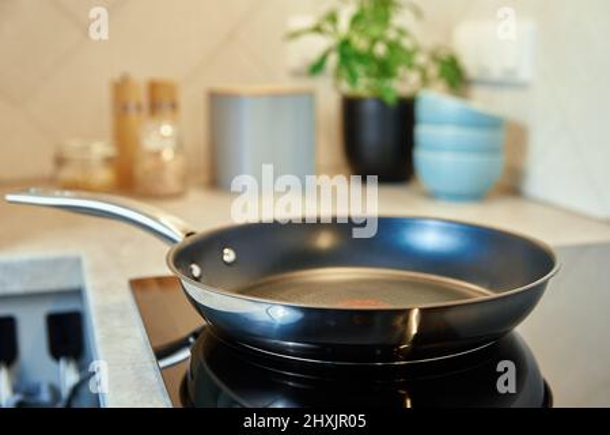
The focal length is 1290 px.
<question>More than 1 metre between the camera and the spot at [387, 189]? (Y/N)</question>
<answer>Y</answer>
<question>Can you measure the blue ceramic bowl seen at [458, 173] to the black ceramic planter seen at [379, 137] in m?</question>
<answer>0.20 metres</answer>
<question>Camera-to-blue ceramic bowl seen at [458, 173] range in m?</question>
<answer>2.21 metres</answer>
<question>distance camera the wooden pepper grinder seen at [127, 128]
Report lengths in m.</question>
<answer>2.26 metres</answer>
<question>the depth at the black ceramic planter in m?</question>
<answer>2.34 metres</answer>
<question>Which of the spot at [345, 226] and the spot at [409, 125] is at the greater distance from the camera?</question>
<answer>the spot at [409, 125]</answer>
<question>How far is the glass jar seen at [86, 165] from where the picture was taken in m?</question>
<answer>2.18 metres</answer>
